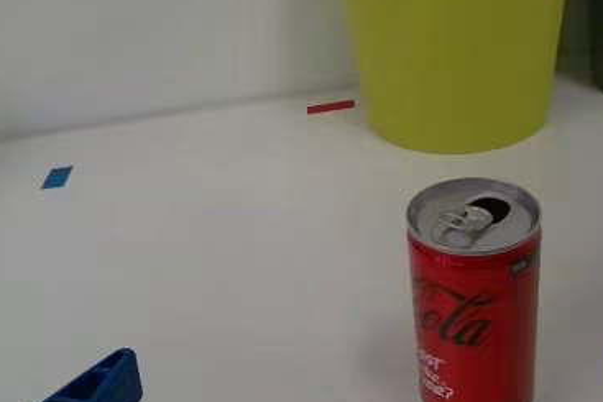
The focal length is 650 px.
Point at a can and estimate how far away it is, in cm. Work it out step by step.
Position in the image: (475, 264)
Edges: (414, 306), (536, 306)
Size in the image = 536 - 414 = 122 px
Actual size ≈ 4.8 cm
Depth = focal length · actual size / size in the image = 650 · 4.8 / 122 = 25.6 cm
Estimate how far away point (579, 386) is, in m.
0.298
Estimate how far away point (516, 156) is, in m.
0.502
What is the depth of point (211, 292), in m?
0.393
